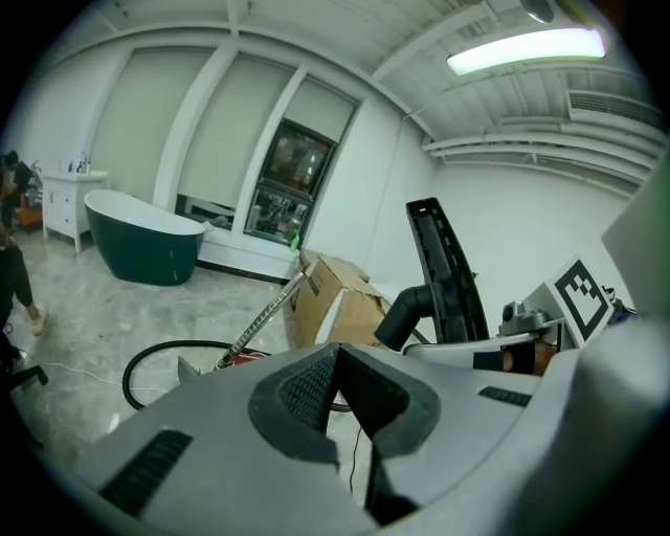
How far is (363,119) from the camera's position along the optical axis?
1465mm

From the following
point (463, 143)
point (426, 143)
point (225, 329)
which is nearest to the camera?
point (225, 329)

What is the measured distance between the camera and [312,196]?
1.885 m

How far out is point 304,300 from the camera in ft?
3.890

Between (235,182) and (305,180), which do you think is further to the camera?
(305,180)

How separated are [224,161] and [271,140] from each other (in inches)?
22.06

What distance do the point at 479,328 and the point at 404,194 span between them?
2324 millimetres

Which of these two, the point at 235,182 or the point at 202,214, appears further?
the point at 202,214

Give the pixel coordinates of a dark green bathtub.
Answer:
[148,246]

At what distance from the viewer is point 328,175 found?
1720 millimetres

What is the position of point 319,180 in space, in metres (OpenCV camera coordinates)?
(-0.225, -1.080, 1.843)

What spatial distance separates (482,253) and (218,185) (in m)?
2.975

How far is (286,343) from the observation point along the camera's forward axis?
43.60 inches

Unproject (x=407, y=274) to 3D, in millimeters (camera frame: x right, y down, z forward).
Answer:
(1023, 127, 2199)

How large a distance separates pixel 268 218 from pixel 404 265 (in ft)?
6.598

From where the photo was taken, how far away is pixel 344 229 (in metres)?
1.892

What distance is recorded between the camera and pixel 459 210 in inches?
67.16

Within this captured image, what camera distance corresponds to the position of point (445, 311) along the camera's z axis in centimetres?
13.0
